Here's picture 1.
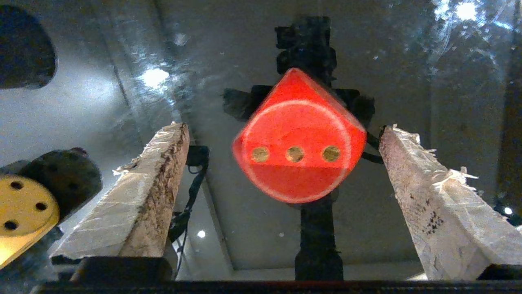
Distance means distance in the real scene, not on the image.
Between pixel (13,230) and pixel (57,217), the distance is 0.026 m.
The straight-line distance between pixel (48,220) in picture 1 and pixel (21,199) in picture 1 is 0.023 m.
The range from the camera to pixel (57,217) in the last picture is 0.197 m.
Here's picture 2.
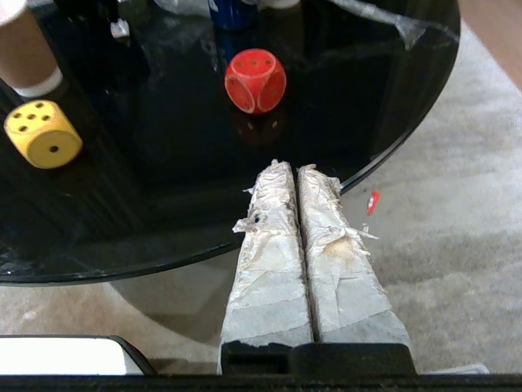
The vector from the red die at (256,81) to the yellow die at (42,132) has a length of 0.209 m.
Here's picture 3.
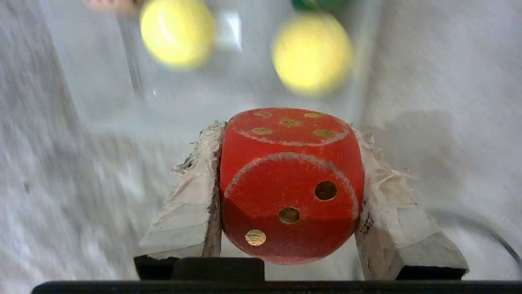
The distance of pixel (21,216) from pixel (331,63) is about 0.674 m.
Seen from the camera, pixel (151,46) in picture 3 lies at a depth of 0.245 m.
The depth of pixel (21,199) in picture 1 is 0.185 m.
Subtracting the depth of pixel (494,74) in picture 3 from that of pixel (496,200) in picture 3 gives 0.052 m.
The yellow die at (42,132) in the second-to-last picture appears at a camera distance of 0.330 m.
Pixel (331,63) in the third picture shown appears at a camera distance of 0.217 m.
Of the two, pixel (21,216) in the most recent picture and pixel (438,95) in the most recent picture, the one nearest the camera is pixel (438,95) in the most recent picture.
